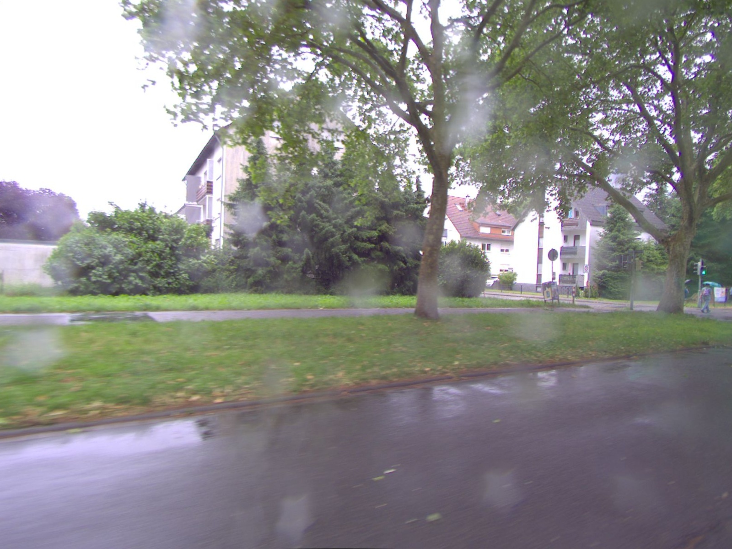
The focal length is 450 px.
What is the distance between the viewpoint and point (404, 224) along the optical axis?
30.0 meters

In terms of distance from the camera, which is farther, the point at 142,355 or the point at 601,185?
the point at 601,185

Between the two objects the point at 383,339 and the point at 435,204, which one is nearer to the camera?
the point at 383,339

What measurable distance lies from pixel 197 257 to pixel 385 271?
1206 cm

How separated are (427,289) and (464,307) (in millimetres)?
6015

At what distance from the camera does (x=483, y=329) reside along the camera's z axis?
35.6ft

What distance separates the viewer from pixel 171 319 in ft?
32.0

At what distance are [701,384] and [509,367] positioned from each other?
268cm

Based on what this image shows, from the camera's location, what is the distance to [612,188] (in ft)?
75.5

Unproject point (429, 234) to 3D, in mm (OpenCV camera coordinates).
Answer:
(1664, -1035, 12100)

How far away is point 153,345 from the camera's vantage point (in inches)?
284

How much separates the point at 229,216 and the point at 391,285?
1180cm

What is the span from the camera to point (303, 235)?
2777cm

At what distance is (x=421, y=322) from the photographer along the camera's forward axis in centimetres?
1107

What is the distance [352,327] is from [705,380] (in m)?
6.14

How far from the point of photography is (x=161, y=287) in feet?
70.2

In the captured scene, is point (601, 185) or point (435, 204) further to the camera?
point (601, 185)

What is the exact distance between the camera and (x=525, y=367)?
313 inches

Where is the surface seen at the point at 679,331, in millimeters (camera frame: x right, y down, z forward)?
(8445, 1486, 12638)

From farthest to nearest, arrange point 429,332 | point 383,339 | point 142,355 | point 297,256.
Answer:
point 297,256 > point 429,332 > point 383,339 > point 142,355

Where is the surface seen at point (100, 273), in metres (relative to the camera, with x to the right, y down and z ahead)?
(-11.75, -0.06, 19.32)

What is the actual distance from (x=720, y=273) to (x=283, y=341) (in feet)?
197

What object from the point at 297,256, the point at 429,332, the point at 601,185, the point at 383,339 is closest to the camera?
the point at 383,339
